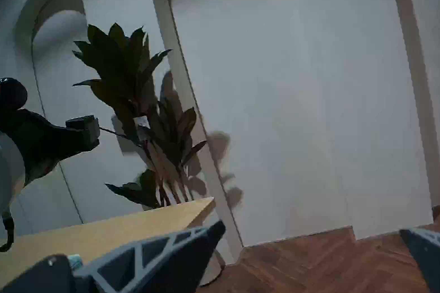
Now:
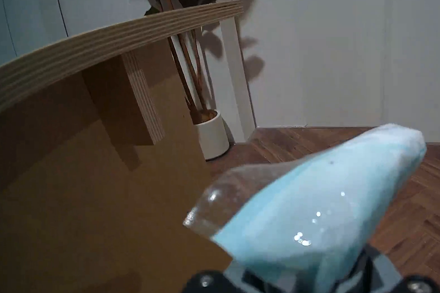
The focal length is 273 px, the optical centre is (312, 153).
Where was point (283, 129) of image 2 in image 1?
[267, 245]
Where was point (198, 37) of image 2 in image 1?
[185, 182]
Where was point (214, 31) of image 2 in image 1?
[197, 176]
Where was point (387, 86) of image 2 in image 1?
[345, 193]
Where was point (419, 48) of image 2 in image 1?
[361, 160]
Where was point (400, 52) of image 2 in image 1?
[347, 166]
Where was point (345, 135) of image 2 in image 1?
[319, 241]
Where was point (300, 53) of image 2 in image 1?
[271, 178]
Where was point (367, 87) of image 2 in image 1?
[331, 195]
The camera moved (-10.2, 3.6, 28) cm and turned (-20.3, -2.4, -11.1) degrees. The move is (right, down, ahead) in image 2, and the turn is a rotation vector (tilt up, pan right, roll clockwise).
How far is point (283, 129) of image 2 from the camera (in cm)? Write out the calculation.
In image 1: (267, 245)
Lens distortion: small
Corrected for the turn = (267, 245) rotated by (20.3, 2.4, 11.1) degrees = (274, 137)
Disparity in x = 274 - 283 = -9 px, too small to triangulate
Estimated depth ≈ 169.7 cm
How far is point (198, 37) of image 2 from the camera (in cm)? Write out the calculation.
In image 1: (185, 182)
Lens distortion: too large to triangulate
Estimated depth ≈ 130.3 cm
